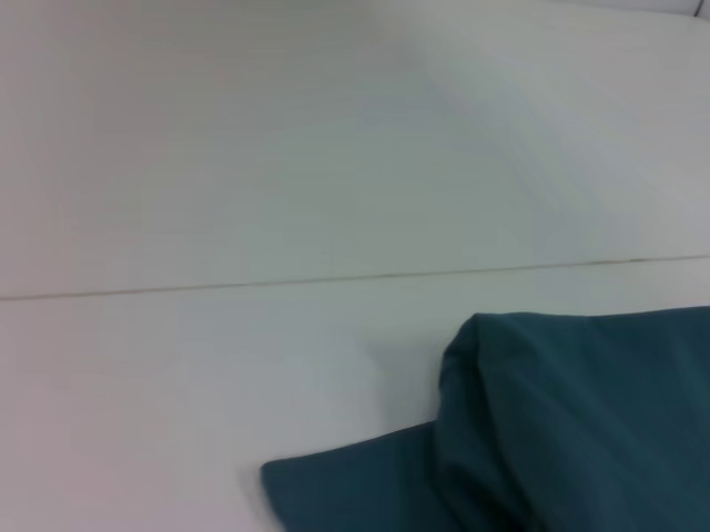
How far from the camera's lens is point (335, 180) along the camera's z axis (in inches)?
17.99

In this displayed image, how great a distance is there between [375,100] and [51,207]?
29.5 centimetres

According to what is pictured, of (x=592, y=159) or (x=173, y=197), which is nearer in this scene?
(x=173, y=197)

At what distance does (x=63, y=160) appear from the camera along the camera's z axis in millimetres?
420

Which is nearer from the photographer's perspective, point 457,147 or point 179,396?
point 179,396

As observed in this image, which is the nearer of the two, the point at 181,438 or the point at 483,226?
the point at 181,438

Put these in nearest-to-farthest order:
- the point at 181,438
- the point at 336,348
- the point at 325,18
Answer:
the point at 181,438 → the point at 336,348 → the point at 325,18

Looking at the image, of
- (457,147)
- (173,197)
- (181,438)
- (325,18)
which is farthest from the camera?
(325,18)

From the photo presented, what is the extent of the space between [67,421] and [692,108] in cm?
67.6

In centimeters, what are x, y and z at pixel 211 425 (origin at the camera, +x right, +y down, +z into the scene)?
(-5.6, 6.4, 28.0)

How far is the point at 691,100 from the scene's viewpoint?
2.370 feet

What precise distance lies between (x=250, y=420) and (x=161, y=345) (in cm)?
5.9

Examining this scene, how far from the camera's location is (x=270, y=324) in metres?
0.334

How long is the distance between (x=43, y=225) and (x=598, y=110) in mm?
507

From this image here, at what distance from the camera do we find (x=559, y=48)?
0.794 m

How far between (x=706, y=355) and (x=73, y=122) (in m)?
0.412

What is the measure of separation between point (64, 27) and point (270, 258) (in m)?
0.358

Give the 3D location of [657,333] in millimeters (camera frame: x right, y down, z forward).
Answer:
(167, 34, 369)

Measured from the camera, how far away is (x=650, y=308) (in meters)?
0.398

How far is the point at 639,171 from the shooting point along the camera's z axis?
552 mm

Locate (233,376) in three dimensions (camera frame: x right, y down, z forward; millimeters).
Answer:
(-51, 47, 303)

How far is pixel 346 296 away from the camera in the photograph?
359mm

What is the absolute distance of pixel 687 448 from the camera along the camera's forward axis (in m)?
0.305
